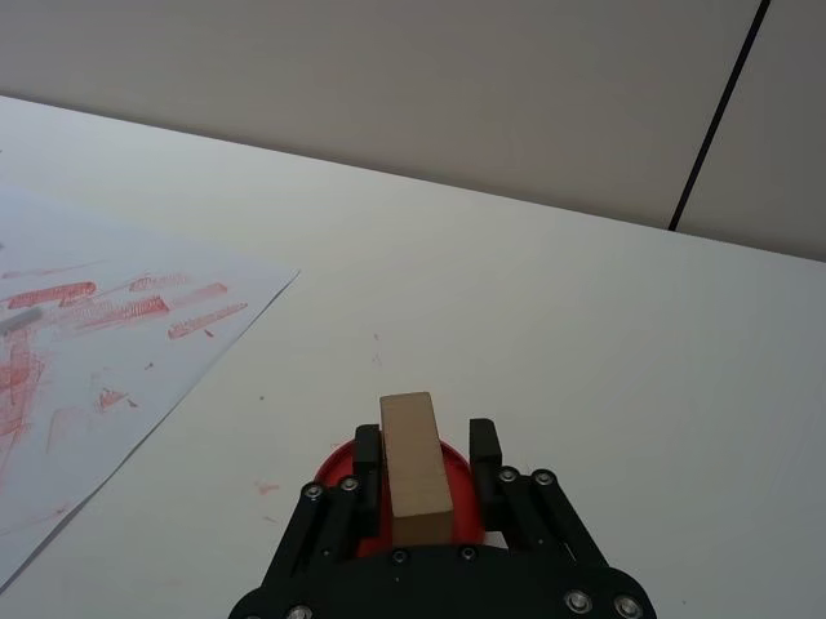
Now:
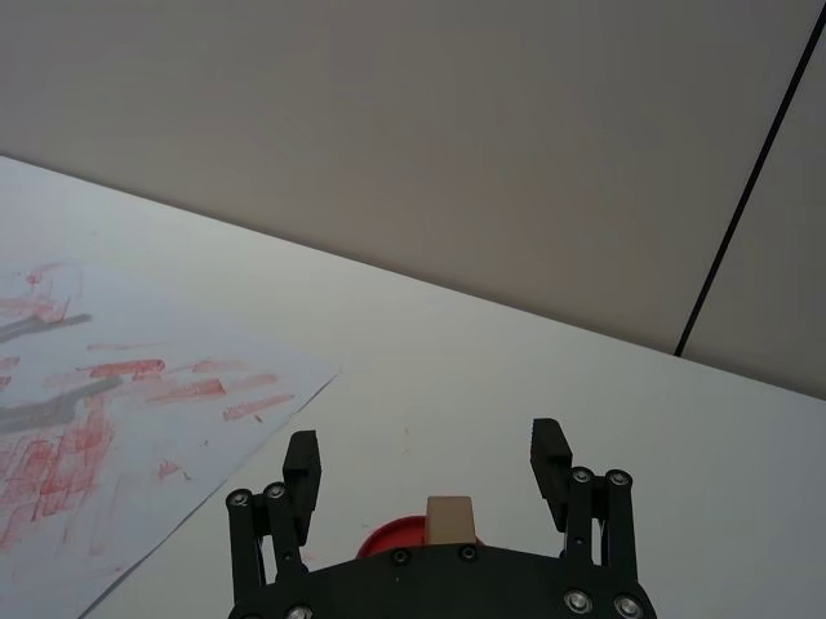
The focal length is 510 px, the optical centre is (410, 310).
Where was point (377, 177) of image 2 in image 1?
[319, 49]
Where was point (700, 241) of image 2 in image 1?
[693, 89]
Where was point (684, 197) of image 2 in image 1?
[677, 35]
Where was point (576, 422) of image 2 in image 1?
[561, 305]
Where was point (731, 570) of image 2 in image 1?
[731, 441]
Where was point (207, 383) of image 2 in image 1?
[146, 302]
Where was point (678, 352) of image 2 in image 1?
[672, 226]
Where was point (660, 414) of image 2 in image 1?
[651, 289]
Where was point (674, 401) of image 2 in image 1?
[665, 274]
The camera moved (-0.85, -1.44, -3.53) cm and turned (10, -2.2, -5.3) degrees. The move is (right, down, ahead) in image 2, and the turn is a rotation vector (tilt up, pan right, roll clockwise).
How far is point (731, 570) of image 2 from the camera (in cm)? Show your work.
In image 1: (731, 441)
Lens distortion: small
With the camera's turn undone = (731, 441) rotated by (-10, 2.2, 5.3) degrees = (764, 580)
Shift in x = 764 - 731 = 33 px
Pixels from centre = 764 - 410 = 354 px
Depth = (focal length * move right - pixels from centre * move ahead) / shift = (510 * (-0.85) - 354 * (-3.53)) / 33 = (-433.5 - (-1249.62)) / 33 = 816.12 / 33 = 24.7 cm
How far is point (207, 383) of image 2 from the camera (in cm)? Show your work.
In image 1: (146, 302)
Lens distortion: small
With the camera's turn undone = (146, 302) rotated by (-10, 2.2, 5.3) degrees = (166, 367)
Shift in x = 166 - 207 = -41 px
Pixels from centre = 166 - 410 = -244 px
Depth = (focal length * move right - pixels from centre * move ahead) / shift = (510 * (-0.85) - (-244) * (-3.53)) / (-41) = (-433.5 - 861.32) / (-41) = -1294.82 / (-41) = 31.6 cm
